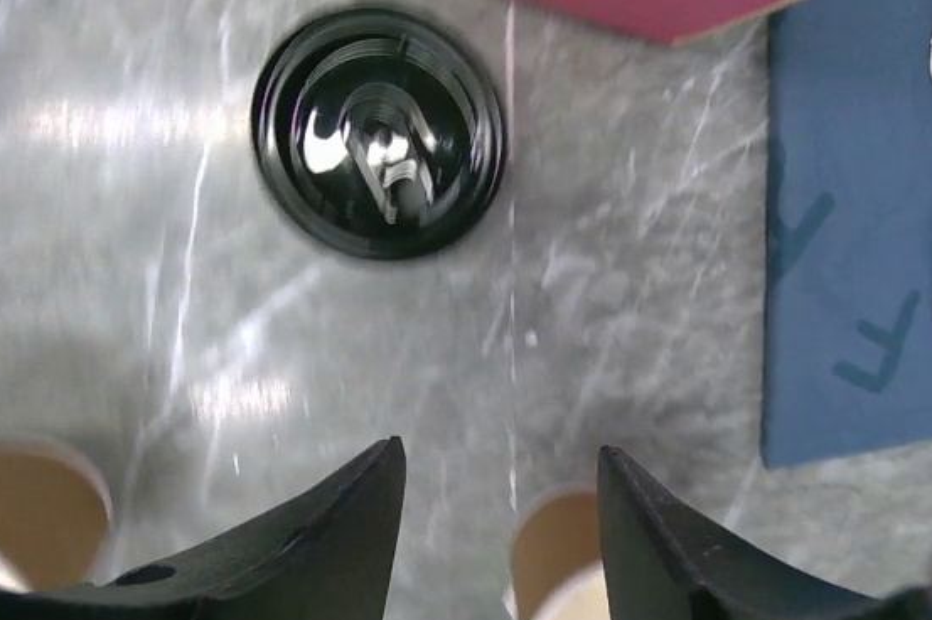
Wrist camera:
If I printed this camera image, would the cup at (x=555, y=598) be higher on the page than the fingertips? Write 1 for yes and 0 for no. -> 0.
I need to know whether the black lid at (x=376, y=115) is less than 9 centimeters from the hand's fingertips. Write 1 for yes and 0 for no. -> 0
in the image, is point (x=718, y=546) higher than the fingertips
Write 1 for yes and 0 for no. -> 0.
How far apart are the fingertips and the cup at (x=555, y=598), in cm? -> About 10.7 centimeters straight-line.
